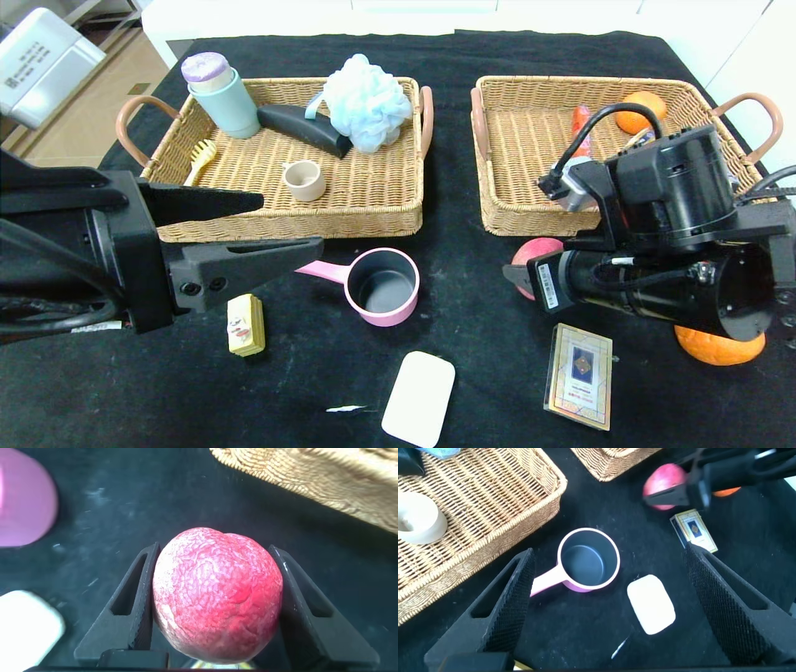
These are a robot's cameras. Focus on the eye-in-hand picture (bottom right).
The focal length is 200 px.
the white rounded bar at (x=652, y=603) length estimate: 85 millimeters
distance between the pink saucepan at (x=584, y=561) and the white rounded bar at (x=652, y=603): 125 millimeters
breadth of the white rounded bar at (x=652, y=603): 60 millimeters
